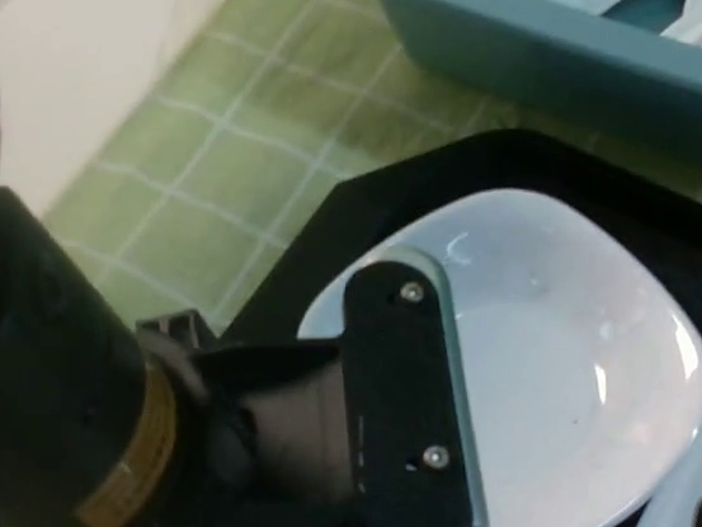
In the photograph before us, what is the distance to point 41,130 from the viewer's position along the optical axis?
442 mm

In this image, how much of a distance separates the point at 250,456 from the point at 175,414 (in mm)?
22

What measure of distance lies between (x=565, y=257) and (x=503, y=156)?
5.9 cm

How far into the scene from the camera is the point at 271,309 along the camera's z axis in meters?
0.427

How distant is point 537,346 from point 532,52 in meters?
0.106

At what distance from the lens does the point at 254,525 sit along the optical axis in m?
0.273

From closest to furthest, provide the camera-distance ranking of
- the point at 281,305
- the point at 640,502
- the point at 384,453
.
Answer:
the point at 384,453 → the point at 640,502 → the point at 281,305

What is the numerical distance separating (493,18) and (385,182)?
3.38 inches

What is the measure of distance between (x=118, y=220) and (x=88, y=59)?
67 millimetres

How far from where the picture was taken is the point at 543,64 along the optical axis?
1.387 feet

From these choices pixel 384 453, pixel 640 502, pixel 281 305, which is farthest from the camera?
pixel 281 305

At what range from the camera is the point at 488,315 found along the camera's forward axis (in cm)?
42.4

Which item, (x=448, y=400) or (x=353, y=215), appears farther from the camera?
(x=353, y=215)

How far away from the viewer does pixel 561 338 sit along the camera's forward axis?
0.416 m

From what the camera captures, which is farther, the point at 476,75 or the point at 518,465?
the point at 476,75

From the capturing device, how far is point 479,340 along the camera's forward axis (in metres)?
0.420

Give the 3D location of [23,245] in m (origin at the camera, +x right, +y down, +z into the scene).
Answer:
(-0.064, -0.003, 0.225)

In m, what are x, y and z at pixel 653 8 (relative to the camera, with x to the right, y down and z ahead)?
(0.126, -0.107, 0.483)

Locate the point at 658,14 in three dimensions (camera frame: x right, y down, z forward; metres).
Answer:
(0.128, -0.104, 0.482)

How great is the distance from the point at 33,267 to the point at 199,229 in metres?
0.239

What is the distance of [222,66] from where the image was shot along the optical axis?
504 millimetres

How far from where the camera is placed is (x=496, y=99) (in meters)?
0.477

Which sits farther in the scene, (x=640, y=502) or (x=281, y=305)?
(x=281, y=305)
